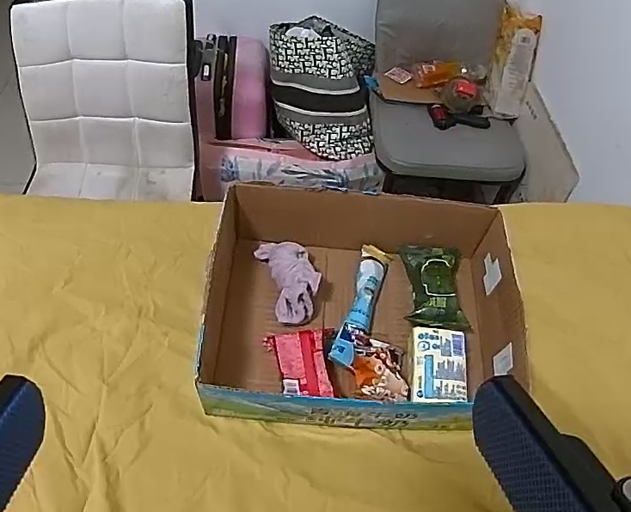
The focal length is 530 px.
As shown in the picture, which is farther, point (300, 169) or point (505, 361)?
point (300, 169)

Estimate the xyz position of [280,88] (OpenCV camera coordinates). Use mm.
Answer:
(-85, -432, 1312)

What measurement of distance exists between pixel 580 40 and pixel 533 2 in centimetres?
29.6

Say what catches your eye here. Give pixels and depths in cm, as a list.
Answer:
- blue tube (364, 300): 64.4 cm
- pink suitcase (230, 88): 130.8 cm
- cardboard box (505, 277): 60.6 cm
- lilac cloth (293, 275): 62.3 cm
- yellow cloth (98, 328): 60.4 cm
- grey seat (438, 145): 132.7 cm

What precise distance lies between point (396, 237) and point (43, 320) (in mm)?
466

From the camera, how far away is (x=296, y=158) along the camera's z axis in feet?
4.467

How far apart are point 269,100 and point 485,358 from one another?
97.7 centimetres

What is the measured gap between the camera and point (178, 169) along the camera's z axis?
3.873 feet

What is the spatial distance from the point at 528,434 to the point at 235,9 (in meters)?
1.537

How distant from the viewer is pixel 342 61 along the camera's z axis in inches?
49.22

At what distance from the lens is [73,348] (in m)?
0.585

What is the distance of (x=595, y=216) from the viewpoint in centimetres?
78.2

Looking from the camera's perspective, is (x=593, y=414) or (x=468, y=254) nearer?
(x=593, y=414)

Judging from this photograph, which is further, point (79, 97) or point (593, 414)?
point (79, 97)

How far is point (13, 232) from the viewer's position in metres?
0.665

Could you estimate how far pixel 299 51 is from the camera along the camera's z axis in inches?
48.35

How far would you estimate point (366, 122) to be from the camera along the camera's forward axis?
53.67 inches

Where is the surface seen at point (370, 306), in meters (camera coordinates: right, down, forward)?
(0.067, 0.062, 0.644)
